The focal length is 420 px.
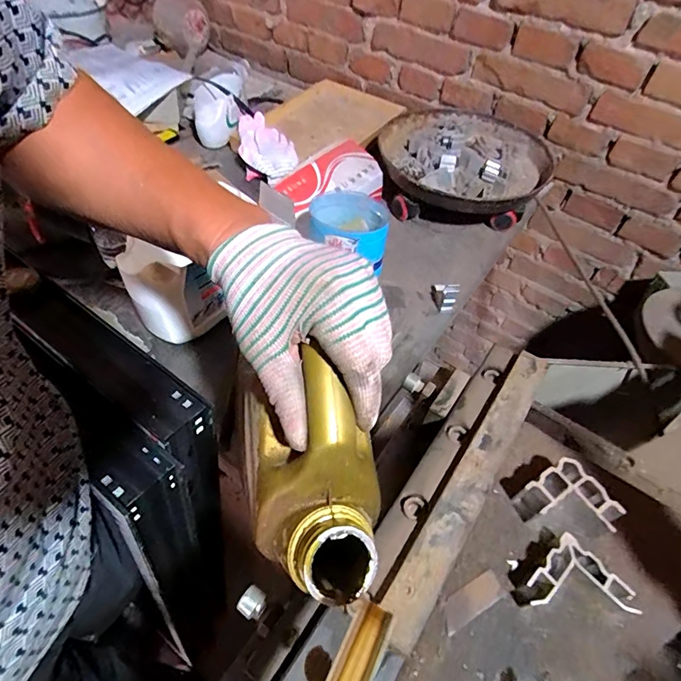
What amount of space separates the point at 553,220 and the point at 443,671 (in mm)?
961

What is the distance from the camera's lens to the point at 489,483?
1.081ft

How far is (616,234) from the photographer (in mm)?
922

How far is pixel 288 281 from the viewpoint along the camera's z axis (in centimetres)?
24.9

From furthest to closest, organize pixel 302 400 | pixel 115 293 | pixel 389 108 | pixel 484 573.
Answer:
pixel 389 108 → pixel 115 293 → pixel 484 573 → pixel 302 400

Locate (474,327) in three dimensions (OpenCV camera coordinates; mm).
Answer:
(413, -39, 1303)

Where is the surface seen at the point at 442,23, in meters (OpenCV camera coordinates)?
(0.202, -0.627, 0.837)

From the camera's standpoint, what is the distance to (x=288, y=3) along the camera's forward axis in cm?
100.9

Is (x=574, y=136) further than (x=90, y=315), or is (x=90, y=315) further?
(x=574, y=136)

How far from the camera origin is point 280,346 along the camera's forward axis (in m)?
0.26

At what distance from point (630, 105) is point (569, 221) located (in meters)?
0.25

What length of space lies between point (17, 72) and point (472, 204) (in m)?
0.63

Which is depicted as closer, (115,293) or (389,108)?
(115,293)

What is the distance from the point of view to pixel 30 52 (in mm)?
274

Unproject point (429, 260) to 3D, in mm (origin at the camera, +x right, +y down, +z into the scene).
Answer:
(159, -144, 759)

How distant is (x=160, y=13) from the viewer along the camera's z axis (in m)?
1.10

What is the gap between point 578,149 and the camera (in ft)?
2.80

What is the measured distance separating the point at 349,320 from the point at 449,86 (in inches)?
35.25

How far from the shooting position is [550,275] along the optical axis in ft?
3.43

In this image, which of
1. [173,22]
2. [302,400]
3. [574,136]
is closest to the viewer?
[302,400]

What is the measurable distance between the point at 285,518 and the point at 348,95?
1.04 metres

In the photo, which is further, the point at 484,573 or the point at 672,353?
the point at 672,353

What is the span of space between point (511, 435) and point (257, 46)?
46.98 inches
